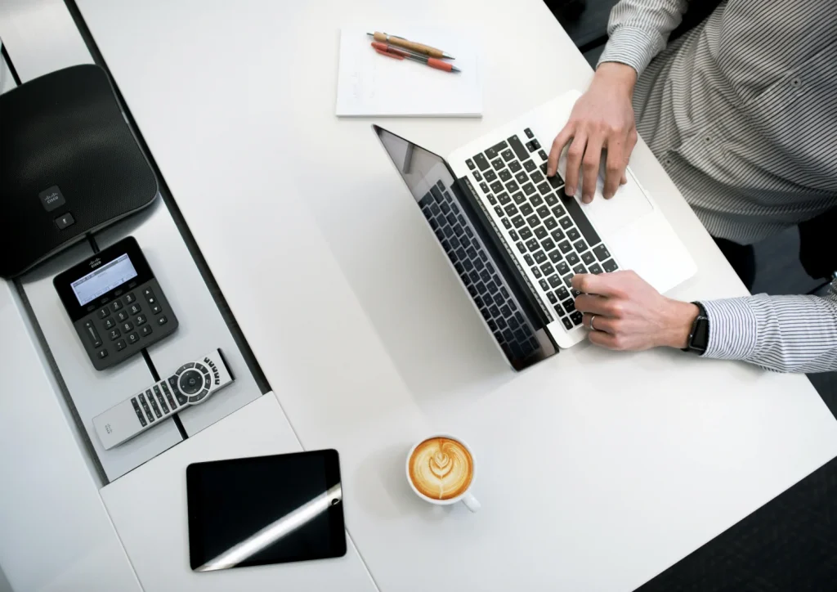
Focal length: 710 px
Q: will need to grip the laptop, how wide is it
A: I'd put it at 337 mm.
Q: Quick check: width of the tablet?
A: I'd put it at 146 mm.
Q: Before I go further, how long is the notepad?
A: 220 mm, roughly.
Q: Say which is physically larger, the pen near (413,57) or the remote control.
A: The remote control comes out bigger.
Q: How much does the tablet measure along its longest side?
A: Roughly 211 mm.
Q: How wide must the gripper open to fit around the remote control?
A: Roughly 50 mm.
Q: So how far is the laptop keyboard near (541,220) from the remote control near (163,399)?
A: Straight line: 592 mm.
